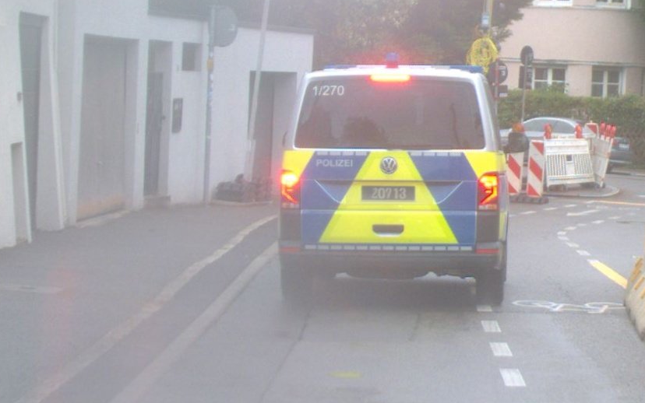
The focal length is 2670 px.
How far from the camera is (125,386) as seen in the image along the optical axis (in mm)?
14583

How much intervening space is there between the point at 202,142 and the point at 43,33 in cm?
1063

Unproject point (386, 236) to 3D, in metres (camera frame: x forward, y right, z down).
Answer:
(20.79, 0.50, 0.27)

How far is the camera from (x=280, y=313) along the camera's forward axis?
20.4 meters

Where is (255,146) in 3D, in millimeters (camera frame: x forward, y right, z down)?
(41377, -1043, -850)

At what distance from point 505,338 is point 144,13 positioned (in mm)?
16173

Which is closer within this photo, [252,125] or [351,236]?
[351,236]

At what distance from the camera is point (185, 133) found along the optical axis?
37.7 meters

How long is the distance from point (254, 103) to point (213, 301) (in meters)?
20.6

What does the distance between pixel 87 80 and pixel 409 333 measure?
12919mm

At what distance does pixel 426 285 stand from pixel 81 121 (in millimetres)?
10631

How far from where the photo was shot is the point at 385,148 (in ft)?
68.3

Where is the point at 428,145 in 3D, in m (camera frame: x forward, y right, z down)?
(20.77, 0.83, -0.44)

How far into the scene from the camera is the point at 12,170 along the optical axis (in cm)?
2496

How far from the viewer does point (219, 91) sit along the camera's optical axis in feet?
128

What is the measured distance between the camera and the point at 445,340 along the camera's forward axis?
17923 millimetres

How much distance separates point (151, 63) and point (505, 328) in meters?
17.2

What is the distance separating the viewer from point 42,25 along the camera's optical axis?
2761 centimetres

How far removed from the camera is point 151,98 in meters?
35.7
